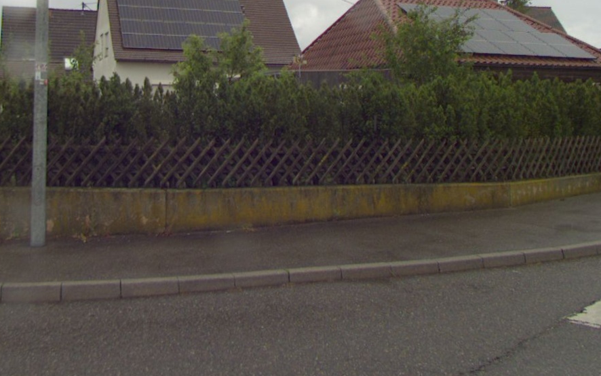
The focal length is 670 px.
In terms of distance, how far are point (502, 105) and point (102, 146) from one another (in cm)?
592

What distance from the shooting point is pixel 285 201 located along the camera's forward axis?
844 centimetres

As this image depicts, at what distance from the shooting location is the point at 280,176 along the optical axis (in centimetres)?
867

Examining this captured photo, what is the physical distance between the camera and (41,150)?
22.6ft

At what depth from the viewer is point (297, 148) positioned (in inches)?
336

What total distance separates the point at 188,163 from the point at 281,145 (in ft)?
3.89

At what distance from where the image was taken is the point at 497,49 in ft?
64.5

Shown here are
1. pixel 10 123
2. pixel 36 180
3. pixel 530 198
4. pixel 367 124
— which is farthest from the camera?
pixel 530 198

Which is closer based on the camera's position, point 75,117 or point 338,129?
point 75,117

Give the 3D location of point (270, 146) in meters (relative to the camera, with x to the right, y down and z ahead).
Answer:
(-0.37, -0.48, 8.34)

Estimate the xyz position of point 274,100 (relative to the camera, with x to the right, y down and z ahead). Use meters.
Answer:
(-0.32, -1.03, 8.33)

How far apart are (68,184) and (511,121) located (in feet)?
21.1

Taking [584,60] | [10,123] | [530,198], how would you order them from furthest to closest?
[584,60], [530,198], [10,123]

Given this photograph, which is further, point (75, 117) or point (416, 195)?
point (416, 195)

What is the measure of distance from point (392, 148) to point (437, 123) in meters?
0.82

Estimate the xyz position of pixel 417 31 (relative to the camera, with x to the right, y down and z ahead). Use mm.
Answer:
(2424, -3159, 14487)

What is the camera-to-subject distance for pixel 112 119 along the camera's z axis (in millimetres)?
7798

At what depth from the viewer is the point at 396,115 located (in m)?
9.12

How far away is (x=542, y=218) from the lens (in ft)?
29.5

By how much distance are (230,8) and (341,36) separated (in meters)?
11.4

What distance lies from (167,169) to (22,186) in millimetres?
1677

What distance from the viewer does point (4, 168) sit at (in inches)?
292
